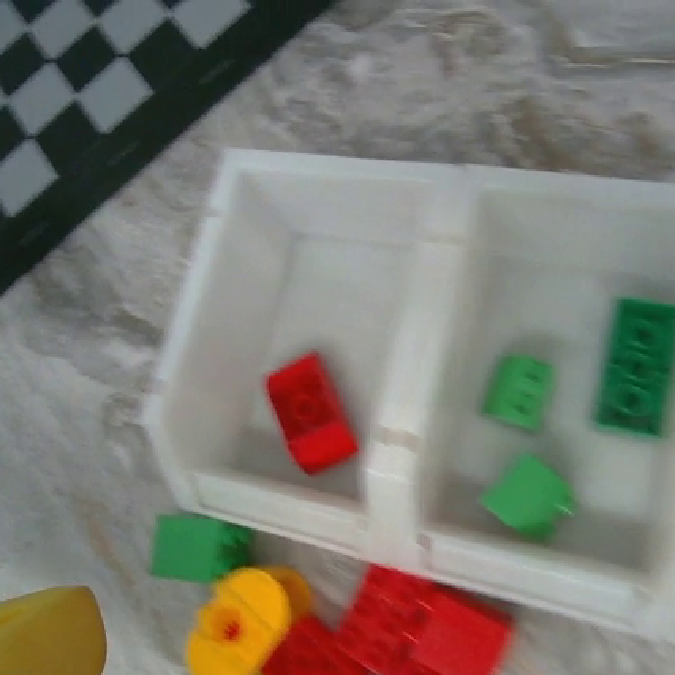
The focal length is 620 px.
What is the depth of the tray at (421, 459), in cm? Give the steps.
Real size: about 18.5 cm
Opposite edges: (458, 586), (580, 177)
Apparent size = sqrt((580 - 458)^2 + (586 - 177)^2) = 427 px
Depth = focal length * real size / apparent size = 620 * 18.5 / 427 = 26.9 cm
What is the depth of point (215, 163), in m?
0.404
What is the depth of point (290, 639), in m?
0.301
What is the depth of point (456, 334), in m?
0.269
